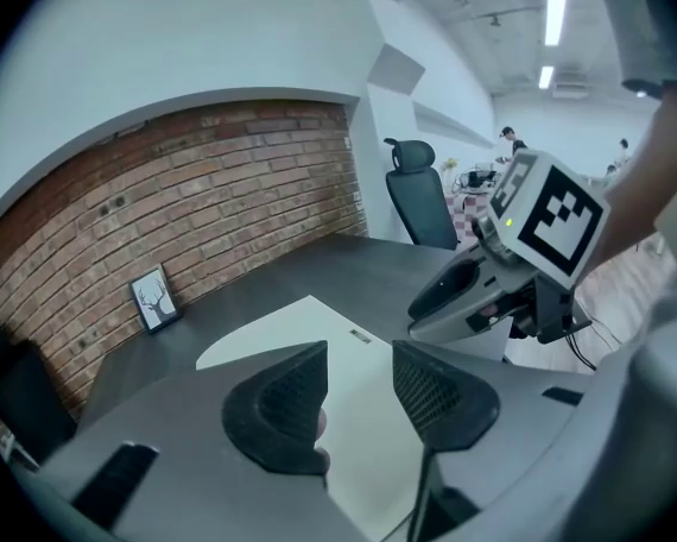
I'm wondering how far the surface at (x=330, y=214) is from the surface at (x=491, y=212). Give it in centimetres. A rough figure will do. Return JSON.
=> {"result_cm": 83}
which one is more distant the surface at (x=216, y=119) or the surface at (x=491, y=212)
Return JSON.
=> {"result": "surface at (x=216, y=119)"}
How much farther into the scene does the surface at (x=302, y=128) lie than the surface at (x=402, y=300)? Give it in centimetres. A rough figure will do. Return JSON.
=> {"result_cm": 31}
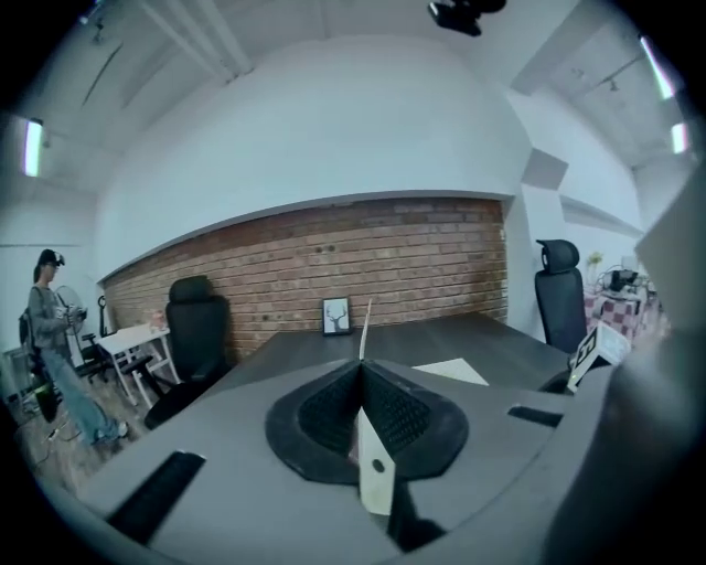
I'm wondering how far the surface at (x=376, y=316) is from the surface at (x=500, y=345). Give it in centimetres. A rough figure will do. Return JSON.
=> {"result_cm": 58}
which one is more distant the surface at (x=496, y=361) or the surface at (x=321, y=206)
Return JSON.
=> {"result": "surface at (x=321, y=206)"}
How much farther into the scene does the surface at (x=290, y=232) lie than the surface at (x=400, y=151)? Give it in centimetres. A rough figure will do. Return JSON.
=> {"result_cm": 20}
